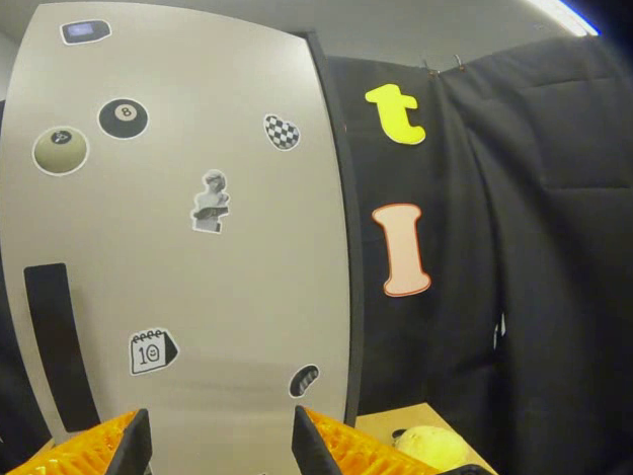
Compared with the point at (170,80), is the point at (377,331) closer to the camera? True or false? False.
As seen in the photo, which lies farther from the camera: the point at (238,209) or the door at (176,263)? The point at (238,209).
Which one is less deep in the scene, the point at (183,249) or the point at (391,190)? The point at (183,249).
